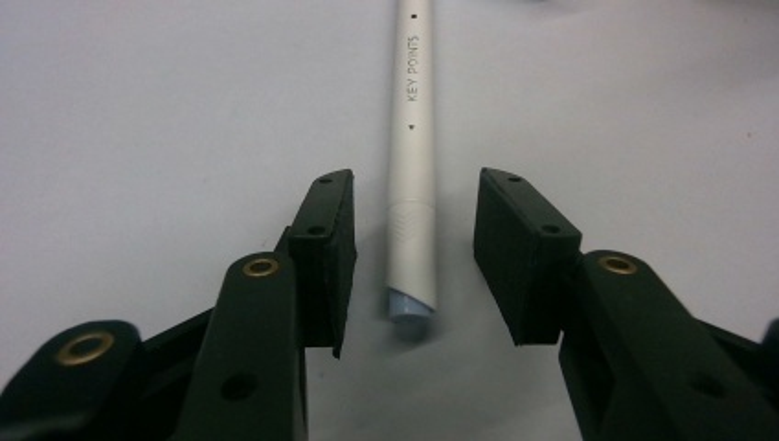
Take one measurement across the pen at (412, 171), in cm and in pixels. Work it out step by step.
Actual span ≈ 1.2 cm
Endpoints: (390, 171), (434, 171)
Span in the image = 434 − 390 = 44 px
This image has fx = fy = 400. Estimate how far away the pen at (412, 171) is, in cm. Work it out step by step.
Distance from the camera = focal length × actual span / span in the image = 400 × 1.2 / 44 = 10.9 cm
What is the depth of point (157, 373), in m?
0.061
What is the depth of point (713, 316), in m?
0.099
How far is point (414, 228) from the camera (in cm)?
10.3
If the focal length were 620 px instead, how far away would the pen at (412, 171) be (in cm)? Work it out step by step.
Distance from the camera = focal length × actual span / span in the image = 620 × 1.2 / 44 = 16.9 cm
